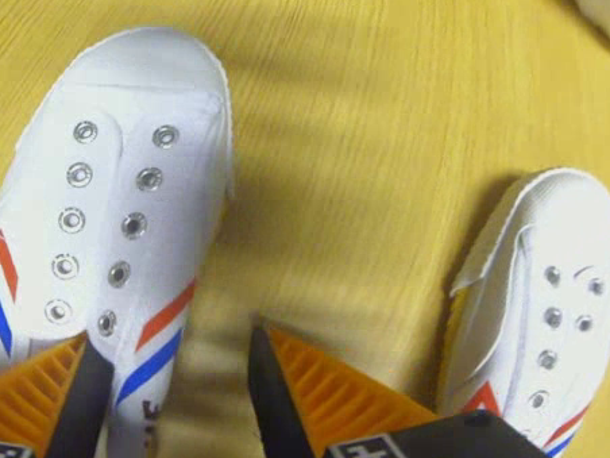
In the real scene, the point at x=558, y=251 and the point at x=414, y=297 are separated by 6 centimeters, point to point.
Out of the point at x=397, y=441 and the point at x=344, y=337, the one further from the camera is the point at x=344, y=337.
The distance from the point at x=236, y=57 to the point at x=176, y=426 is 20 centimeters.
